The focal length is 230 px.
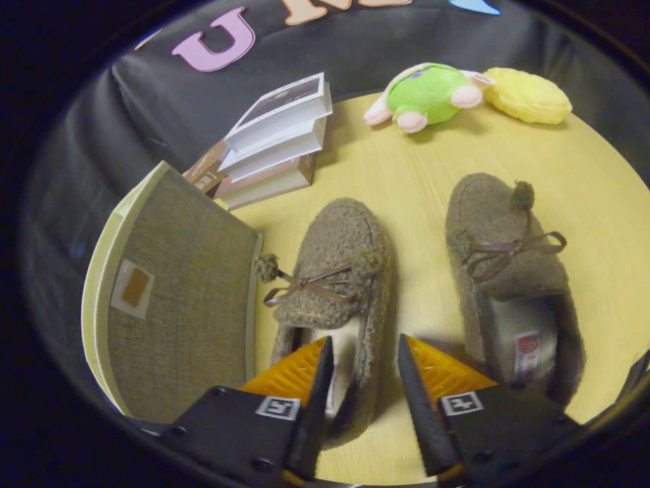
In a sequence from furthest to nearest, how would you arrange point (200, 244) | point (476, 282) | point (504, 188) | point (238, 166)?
point (238, 166)
point (200, 244)
point (504, 188)
point (476, 282)

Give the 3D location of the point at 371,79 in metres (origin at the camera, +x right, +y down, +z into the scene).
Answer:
(0.111, -0.600, 0.541)

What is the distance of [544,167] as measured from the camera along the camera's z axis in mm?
186

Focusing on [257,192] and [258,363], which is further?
[257,192]

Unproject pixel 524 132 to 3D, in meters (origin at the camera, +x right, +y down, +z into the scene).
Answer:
(0.315, -0.224, 0.228)

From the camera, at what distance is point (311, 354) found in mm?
124

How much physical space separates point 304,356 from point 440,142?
0.35m

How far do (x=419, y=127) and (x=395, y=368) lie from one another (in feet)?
1.08

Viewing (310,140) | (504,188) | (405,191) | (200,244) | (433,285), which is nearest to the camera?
(504,188)

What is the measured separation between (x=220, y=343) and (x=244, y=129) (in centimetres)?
33.3

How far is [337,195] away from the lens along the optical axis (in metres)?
0.30

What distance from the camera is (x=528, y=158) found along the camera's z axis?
0.20 meters

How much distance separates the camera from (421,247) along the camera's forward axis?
206 millimetres

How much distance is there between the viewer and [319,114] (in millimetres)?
291

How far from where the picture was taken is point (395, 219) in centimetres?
23.8

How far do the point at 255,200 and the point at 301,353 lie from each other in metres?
0.30

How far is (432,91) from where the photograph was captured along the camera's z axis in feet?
0.73

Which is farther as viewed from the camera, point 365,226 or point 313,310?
point 365,226

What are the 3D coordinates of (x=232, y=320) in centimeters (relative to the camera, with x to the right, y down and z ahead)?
(-10.5, 9.2, 22.5)

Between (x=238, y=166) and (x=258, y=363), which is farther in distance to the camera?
(x=238, y=166)

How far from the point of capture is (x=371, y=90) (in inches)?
22.75

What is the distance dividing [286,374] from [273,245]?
8.29 inches

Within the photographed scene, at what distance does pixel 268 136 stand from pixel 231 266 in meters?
0.23
